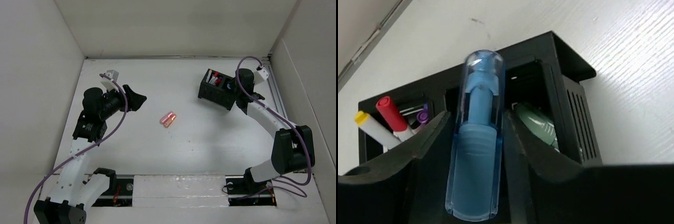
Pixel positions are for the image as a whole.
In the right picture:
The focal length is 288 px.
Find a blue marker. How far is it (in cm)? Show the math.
Location: (478, 121)
Endpoints: (470, 221), (483, 50)
Span in pixels = √((483 − 470)² + (221 − 50)²) = 171 px
True span ≈ 8.0 cm
Distance = focal length × true span ÷ span in pixels = 288 × 8.0 ÷ 171 = 13.5 cm
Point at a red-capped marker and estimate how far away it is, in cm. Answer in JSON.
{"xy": [388, 110], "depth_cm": 22.0}
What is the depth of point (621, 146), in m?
0.258
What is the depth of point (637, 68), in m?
0.262
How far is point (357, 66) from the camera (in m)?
0.503
